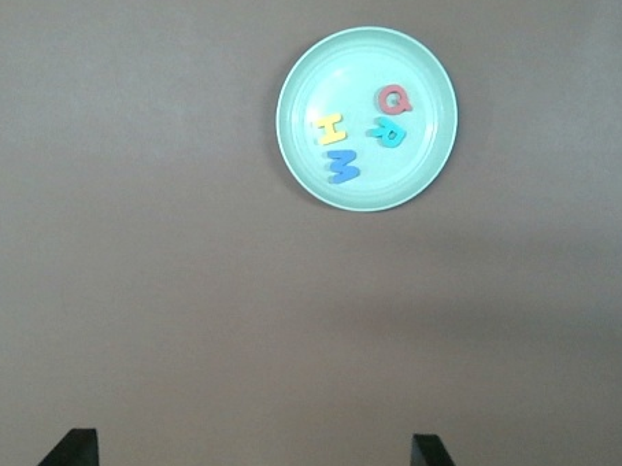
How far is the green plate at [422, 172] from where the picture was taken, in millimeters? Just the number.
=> 605
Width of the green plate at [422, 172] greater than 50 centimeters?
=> No.
